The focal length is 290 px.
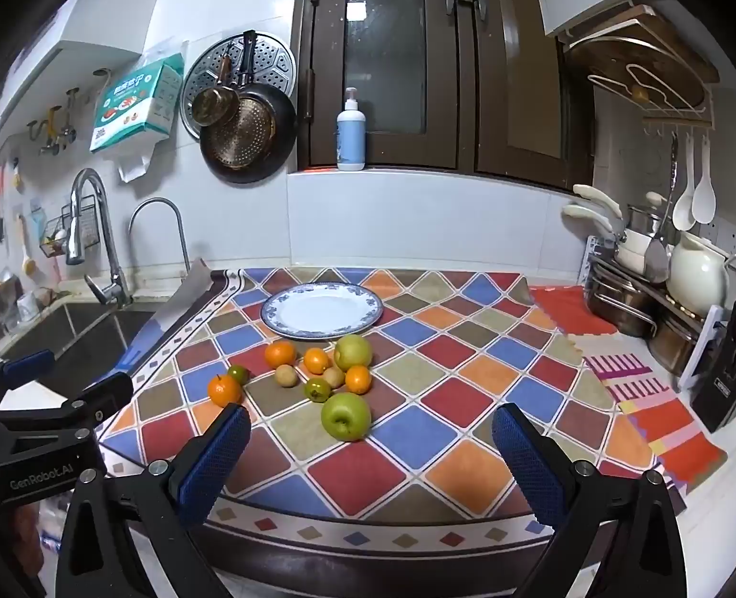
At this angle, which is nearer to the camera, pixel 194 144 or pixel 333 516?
pixel 333 516

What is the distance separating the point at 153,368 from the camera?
356 millimetres

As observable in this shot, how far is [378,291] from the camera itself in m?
0.61

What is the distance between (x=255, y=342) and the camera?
0.43m

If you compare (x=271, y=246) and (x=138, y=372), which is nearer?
(x=138, y=372)

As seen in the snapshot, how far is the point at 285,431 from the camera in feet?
0.92

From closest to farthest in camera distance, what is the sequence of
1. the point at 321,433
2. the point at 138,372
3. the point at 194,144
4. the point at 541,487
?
the point at 541,487 < the point at 321,433 < the point at 138,372 < the point at 194,144

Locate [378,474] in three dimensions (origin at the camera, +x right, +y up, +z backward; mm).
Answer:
(9, -160, -236)

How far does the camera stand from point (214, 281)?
63.6 centimetres

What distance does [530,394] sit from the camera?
0.33 meters

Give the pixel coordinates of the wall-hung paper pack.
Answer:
(137, 102)

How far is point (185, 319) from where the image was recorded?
501mm

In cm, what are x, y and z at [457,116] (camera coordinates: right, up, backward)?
(19.9, 42.0, -55.5)

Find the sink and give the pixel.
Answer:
[57, 332]

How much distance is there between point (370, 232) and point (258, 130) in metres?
0.32

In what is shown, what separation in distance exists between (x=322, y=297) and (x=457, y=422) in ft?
1.21

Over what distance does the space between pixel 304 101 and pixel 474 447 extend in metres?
0.70

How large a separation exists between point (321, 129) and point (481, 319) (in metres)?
0.53

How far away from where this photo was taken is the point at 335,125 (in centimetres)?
57.8
